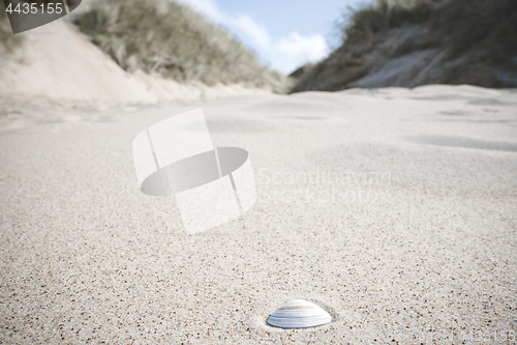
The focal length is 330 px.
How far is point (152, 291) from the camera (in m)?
0.254
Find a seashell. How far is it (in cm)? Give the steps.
Location: (299, 315)
Edge pixels: (268, 318), (328, 314)
Size in pixels = sqrt((328 - 268)^2 + (318 - 314)^2) = 60 px
True size: about 4.2 cm
Distance = focal length * true size / size in pixels = 330 * 4.2 / 60 = 23.1 cm
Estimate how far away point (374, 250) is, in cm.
29.4
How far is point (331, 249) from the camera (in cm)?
29.6
